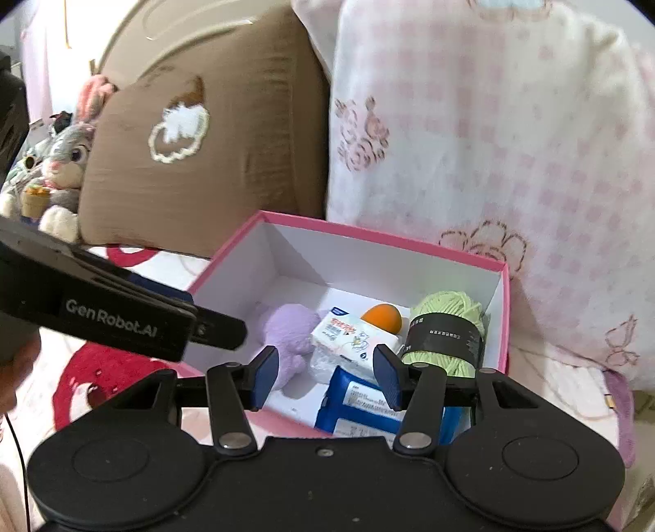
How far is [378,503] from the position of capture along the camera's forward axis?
4.1cm

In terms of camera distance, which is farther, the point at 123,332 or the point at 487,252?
the point at 487,252

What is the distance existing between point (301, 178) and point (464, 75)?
0.221 m

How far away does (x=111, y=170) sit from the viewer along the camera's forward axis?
0.459 m

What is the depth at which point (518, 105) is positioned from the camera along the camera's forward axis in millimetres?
186

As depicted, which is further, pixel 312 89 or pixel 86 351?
pixel 86 351

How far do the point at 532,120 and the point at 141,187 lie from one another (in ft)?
1.787

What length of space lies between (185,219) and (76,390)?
12.41 inches

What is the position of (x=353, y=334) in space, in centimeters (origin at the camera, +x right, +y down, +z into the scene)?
(2.8, 5.0, 29.0)

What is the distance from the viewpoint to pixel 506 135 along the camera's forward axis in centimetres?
20.8

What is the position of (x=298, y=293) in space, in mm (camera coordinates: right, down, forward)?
(-35, 14, 405)

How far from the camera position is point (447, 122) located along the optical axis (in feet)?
0.743

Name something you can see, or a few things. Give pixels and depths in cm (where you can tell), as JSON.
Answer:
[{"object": "grey rabbit plush", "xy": [62, 164]}, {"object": "pink-checked pillow", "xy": [491, 143], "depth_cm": 21.9}, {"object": "brown cushion", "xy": [205, 164], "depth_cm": 35.4}]

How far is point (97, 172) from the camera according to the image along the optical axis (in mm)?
483

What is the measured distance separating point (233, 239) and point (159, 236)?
244 mm

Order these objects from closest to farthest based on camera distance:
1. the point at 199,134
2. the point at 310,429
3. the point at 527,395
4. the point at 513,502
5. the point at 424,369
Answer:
1. the point at 513,502
2. the point at 527,395
3. the point at 424,369
4. the point at 310,429
5. the point at 199,134

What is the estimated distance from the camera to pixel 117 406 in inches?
2.46

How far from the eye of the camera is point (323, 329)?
29.9 cm
